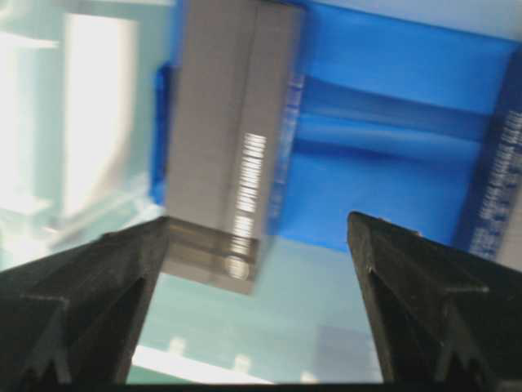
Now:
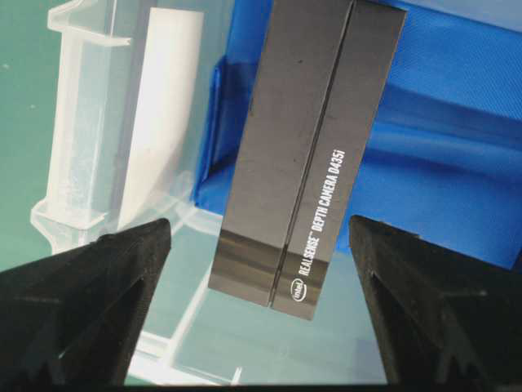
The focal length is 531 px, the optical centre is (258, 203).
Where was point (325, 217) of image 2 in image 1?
[255, 198]
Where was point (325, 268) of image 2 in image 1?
[257, 245]
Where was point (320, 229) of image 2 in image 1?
[251, 210]
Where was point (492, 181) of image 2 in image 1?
[421, 164]
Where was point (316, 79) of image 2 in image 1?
[231, 72]
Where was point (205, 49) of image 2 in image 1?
[144, 55]
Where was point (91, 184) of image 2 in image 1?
[32, 174]
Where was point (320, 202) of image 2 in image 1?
[246, 184]
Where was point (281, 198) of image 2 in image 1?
[211, 183]
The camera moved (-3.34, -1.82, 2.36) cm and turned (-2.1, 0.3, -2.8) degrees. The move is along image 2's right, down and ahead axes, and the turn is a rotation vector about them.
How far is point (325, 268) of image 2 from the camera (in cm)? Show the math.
In image 1: (257, 245)
Lens distortion: small
Without the rotation = (257, 245) rotated by (2.1, -0.3, 2.8) degrees = (253, 225)
Disparity in x = 253 - 325 = -72 px
Pixels from centre = 253 - 258 = -5 px
Depth = (focal length × move right - pixels from centre × move ahead) / disparity = (531 × (-3.34) - (-5) × 2.36) / (-72) = (-1773.54 - (-11.8)) / (-72) = -1761.74 / (-72) = 24.5 cm
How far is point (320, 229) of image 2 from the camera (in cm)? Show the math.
In image 1: (251, 210)
Lens distortion: small
Without the rotation = (251, 210) rotated by (2.1, -0.3, 2.8) degrees = (248, 190)
Disparity in x = 248 - 320 = -72 px
Pixels from centre = 248 - 258 = -10 px
Depth = (focal length × move right - pixels from centre × move ahead) / disparity = (531 × (-3.34) - (-10) × 2.36) / (-72) = (-1773.54 - (-23.6)) / (-72) = -1749.94 / (-72) = 24.3 cm
